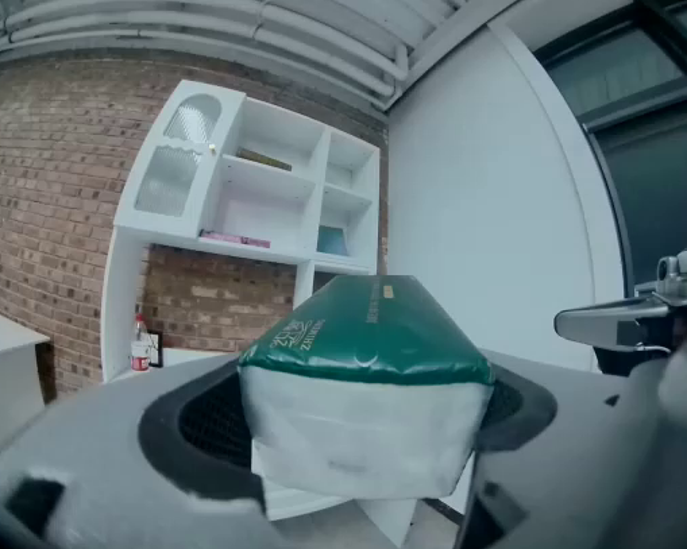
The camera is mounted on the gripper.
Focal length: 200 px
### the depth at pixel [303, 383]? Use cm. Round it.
Roughly 7 cm from the viewpoint.

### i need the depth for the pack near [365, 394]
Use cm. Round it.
Somewhere near 7 cm.

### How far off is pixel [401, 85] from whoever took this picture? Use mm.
Looks like 1134 mm.

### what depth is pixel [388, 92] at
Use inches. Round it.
Depth: 42 in.

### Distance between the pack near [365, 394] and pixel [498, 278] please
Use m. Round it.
About 0.88 m, straight-line.

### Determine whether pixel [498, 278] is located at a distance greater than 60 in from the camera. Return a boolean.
false

